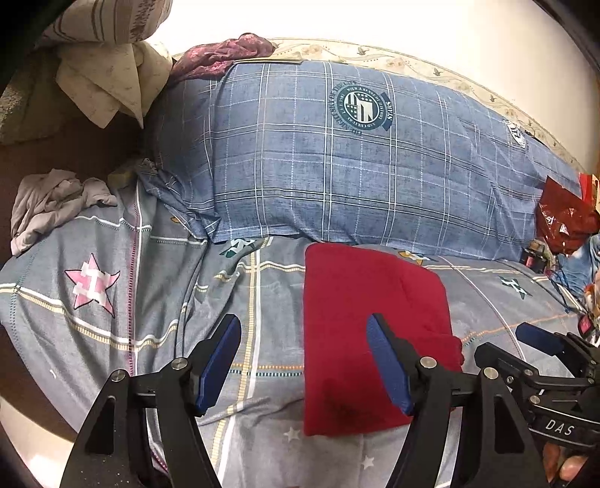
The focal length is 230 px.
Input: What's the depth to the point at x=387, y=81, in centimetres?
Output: 45.4 centimetres
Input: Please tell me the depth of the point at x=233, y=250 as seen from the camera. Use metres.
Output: 0.483 metres
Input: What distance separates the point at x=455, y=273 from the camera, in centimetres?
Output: 43.3 centimetres
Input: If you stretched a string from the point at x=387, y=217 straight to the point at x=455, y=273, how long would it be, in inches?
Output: 8.3 inches
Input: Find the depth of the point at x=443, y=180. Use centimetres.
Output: 50.0 centimetres
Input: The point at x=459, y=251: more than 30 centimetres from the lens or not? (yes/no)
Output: yes
